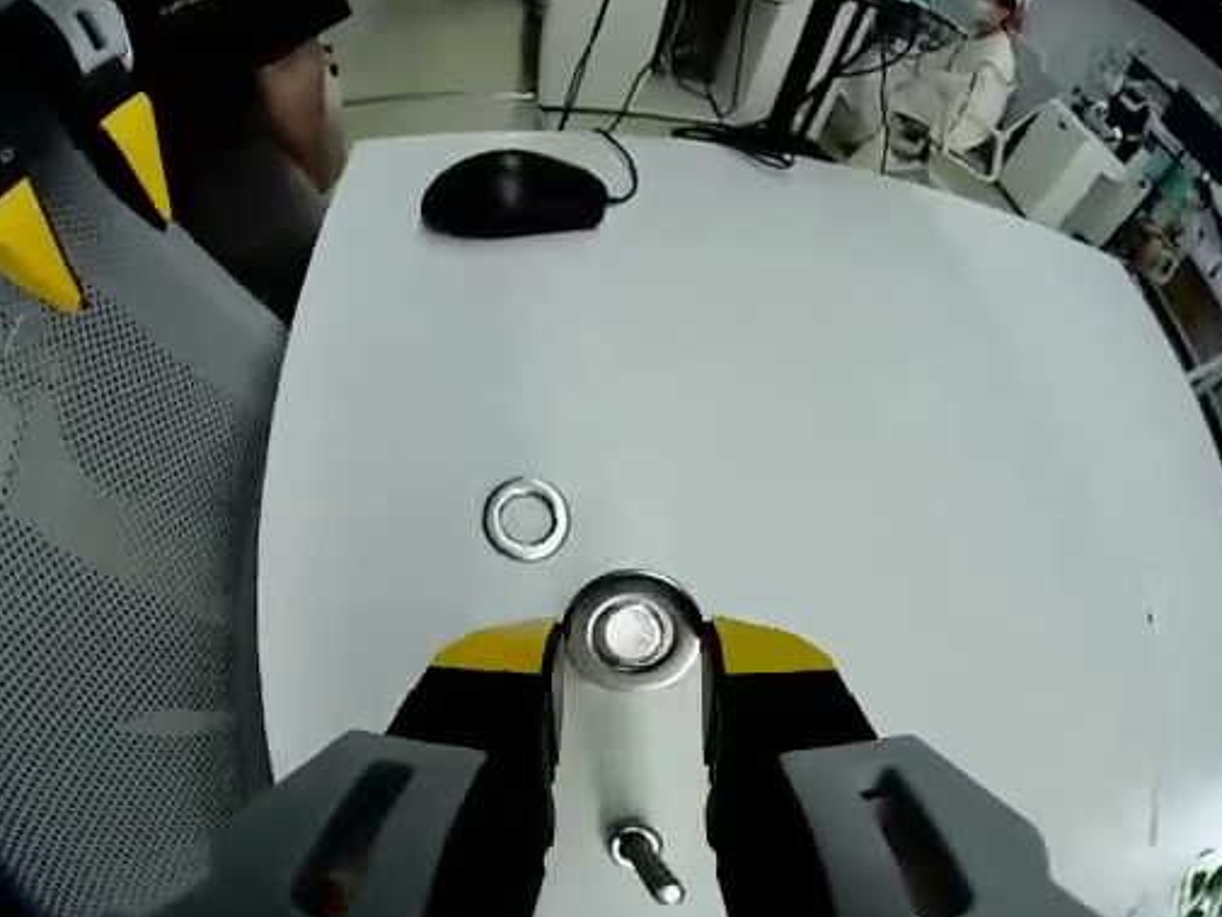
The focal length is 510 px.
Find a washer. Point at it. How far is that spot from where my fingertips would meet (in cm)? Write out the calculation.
Where the fingertips would meet: pixel (652, 606), depth ≈ 12.8 cm
Washer: pixel (526, 518), depth ≈ 20.7 cm
Forward = object depth − fingertip depth = 20.7 − 12.8 = 7.9 cm
Right of the fingertips ≈ -4.6 cm
Down from the fingertips ≈ -0.5 cm
Distance = √(forward² + right² + down²) = √(7.9² + (-4.6)² + (-0.5)²) = 9.2 cm
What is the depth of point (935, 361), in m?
0.30
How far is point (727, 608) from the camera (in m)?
0.20
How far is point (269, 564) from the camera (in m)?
0.18
